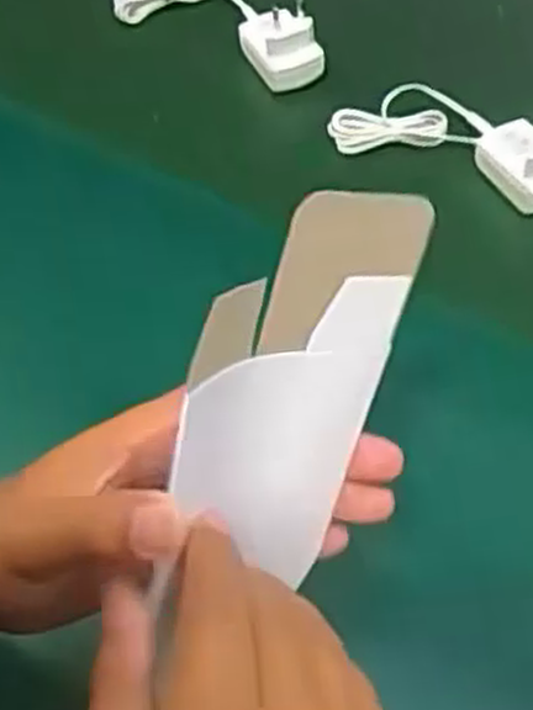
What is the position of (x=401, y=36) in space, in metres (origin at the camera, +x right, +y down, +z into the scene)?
(0.120, -0.284, 0.869)

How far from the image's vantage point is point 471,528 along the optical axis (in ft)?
1.625

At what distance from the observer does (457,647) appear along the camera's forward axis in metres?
0.474

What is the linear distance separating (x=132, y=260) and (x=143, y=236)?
0.018 m

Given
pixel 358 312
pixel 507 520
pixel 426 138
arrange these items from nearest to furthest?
pixel 358 312, pixel 507 520, pixel 426 138

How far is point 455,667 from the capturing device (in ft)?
1.538

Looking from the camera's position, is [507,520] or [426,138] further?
[426,138]

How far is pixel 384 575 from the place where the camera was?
1.601 feet

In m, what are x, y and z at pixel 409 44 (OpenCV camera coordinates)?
(0.127, -0.278, 0.873)

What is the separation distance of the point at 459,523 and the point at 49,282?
32.0 centimetres

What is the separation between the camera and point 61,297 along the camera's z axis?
65.9 cm

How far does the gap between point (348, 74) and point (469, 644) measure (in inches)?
22.58

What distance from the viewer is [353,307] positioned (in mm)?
339

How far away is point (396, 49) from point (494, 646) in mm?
579

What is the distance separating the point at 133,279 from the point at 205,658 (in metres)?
0.413

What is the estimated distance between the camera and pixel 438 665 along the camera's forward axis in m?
0.470

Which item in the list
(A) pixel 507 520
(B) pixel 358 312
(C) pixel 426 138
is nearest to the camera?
(B) pixel 358 312

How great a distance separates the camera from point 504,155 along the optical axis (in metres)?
0.608

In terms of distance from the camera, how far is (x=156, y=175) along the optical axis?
670mm

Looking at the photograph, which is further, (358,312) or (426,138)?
(426,138)

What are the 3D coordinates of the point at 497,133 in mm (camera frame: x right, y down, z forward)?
(146, -140, 618)

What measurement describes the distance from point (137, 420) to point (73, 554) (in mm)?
62
